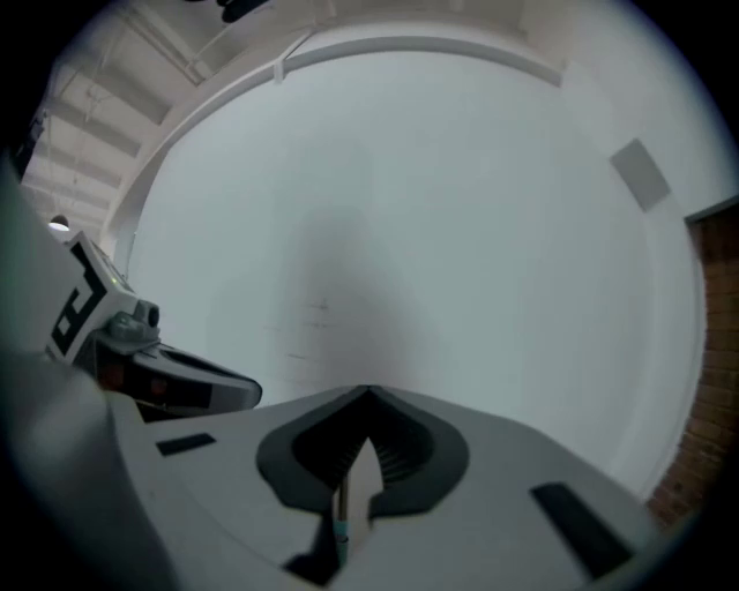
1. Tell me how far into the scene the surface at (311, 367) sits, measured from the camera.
approx. 27.5 centimetres
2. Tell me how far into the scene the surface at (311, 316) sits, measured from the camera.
approx. 28.1 centimetres
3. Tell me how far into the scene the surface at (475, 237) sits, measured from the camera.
approx. 24.8 centimetres
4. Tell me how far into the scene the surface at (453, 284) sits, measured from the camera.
approx. 25.0 centimetres
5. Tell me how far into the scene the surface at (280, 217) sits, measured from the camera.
approx. 30.3 centimetres
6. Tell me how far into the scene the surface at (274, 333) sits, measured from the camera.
approx. 28.9 centimetres
